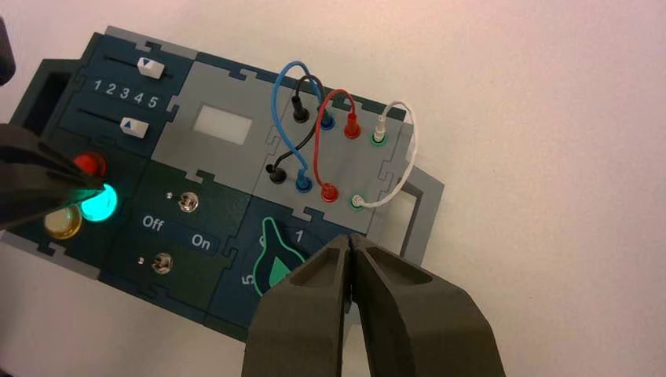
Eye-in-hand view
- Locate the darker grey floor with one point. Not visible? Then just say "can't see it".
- can't see it
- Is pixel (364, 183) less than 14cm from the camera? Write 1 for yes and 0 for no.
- 0
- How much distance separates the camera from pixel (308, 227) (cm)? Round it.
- 27cm.
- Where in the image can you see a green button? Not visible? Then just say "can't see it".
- (98, 203)
